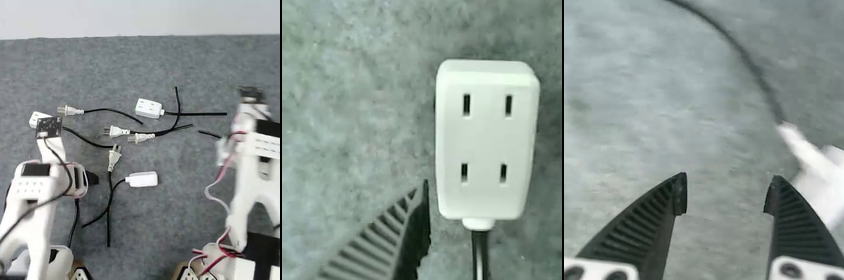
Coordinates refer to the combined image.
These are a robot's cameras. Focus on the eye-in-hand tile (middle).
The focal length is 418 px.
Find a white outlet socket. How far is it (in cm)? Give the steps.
Position in the image: (487, 141)
Edge pixels: (487, 60), (487, 229)
Size in the image = 229 - 60 = 169 px
Real size ≈ 4.8 cm
Distance from the camera = focal length * real size / size in the image = 418 * 4.8 / 169 = 11.9 cm
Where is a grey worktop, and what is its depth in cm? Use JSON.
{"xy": [290, 37], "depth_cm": 12.4}
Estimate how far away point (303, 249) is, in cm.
13.8
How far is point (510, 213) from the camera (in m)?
0.11
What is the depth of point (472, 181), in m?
0.11
